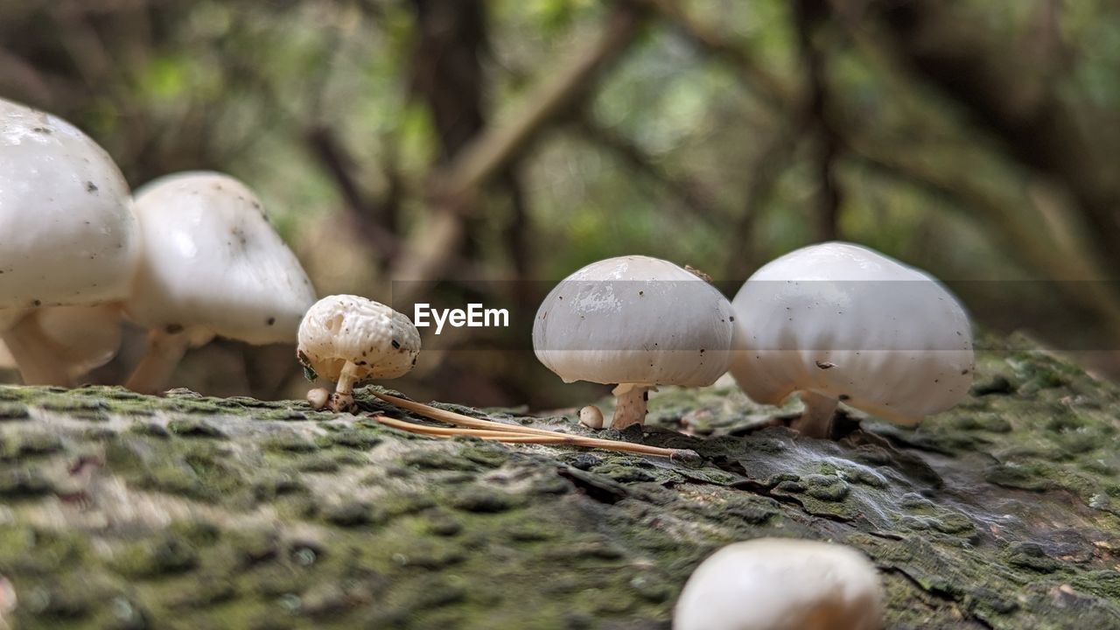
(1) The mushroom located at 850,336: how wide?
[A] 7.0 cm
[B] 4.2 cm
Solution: [B] 4.2 cm
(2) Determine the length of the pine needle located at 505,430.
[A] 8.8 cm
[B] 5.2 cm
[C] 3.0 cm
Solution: [B] 5.2 cm
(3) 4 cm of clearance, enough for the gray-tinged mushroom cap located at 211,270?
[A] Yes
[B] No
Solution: [A] Yes
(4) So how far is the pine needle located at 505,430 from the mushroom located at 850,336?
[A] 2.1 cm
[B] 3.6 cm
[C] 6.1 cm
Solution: [C] 6.1 cm
